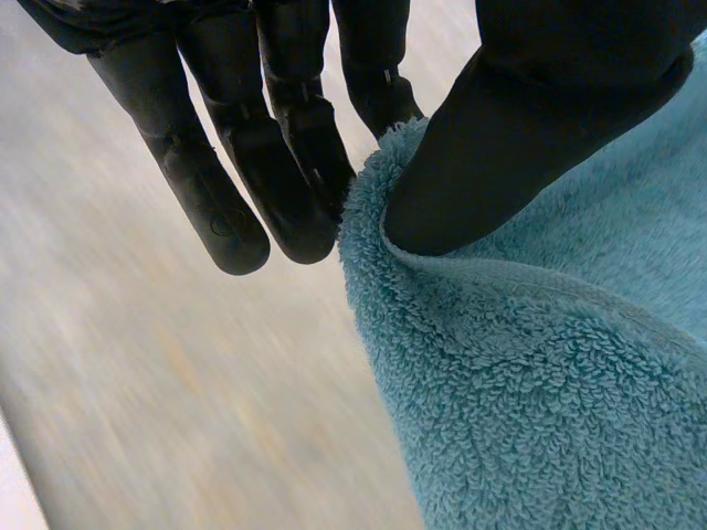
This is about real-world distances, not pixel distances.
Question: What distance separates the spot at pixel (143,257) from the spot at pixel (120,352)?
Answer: 13.6 cm.

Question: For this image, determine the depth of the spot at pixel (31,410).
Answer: 56.5 cm.

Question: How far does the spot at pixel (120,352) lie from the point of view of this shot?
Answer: 58.3 cm.

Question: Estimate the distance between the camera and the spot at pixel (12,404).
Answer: 56.9 cm.

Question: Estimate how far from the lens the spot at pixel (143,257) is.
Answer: 62.3 cm.

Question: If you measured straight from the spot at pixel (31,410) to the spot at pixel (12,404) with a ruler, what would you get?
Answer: 2.8 cm.

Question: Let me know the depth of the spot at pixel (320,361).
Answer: 57.1 cm.

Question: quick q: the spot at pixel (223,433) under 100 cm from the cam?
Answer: Yep.

